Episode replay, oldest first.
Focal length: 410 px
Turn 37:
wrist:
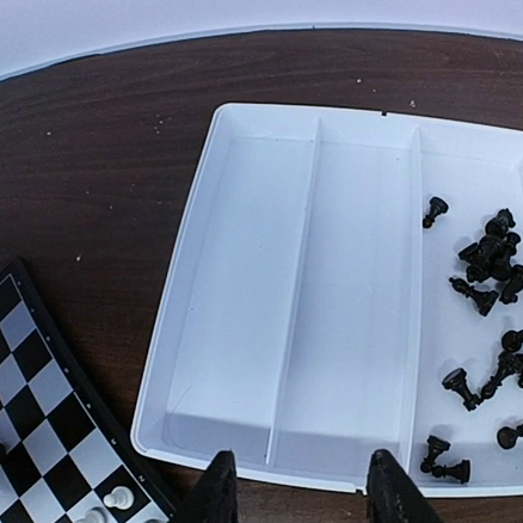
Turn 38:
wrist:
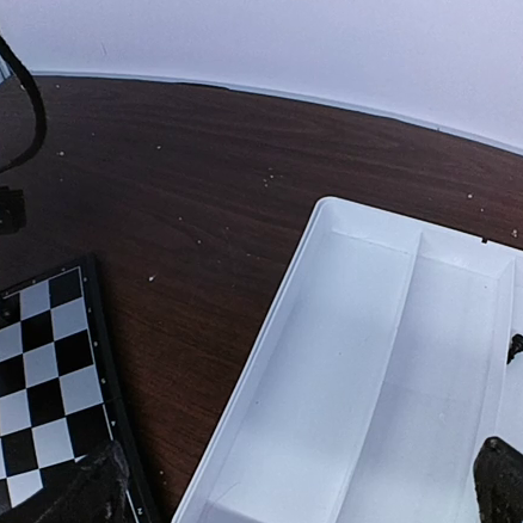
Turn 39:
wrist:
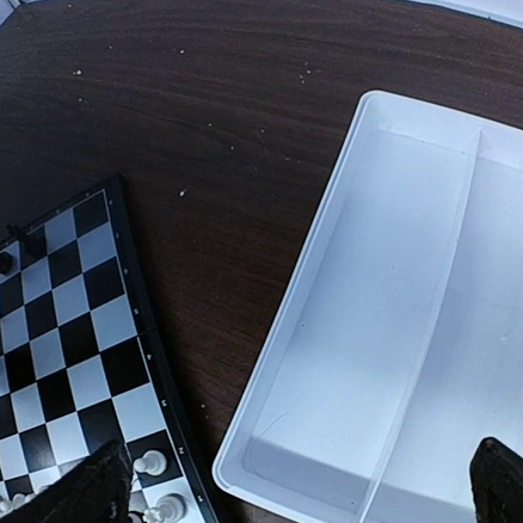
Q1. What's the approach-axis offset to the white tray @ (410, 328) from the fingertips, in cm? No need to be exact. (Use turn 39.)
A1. 14

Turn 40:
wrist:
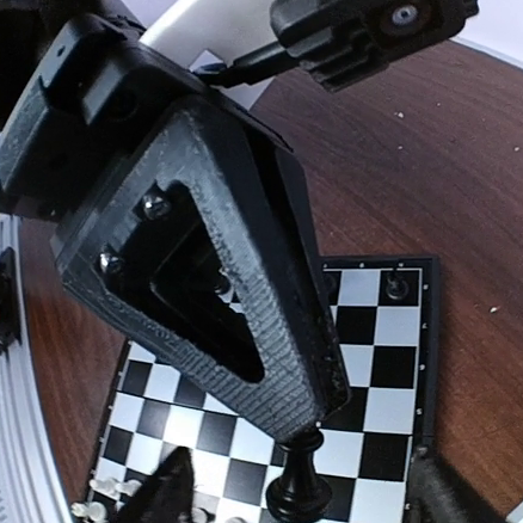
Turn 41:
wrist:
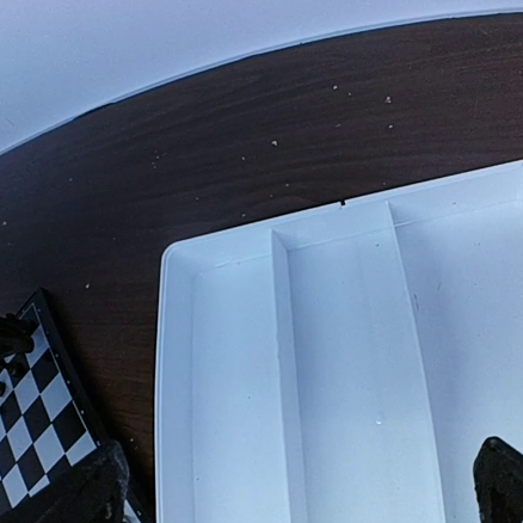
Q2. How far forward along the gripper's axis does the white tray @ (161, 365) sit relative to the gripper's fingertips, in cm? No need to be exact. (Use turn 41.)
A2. 13

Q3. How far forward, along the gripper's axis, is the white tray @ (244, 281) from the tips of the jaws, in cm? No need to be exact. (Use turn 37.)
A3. 20

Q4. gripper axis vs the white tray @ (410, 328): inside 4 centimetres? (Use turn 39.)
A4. No.

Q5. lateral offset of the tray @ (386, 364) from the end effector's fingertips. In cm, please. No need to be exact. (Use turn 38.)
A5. right: 6

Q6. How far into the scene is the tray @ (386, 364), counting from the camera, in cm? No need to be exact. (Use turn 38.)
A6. 28

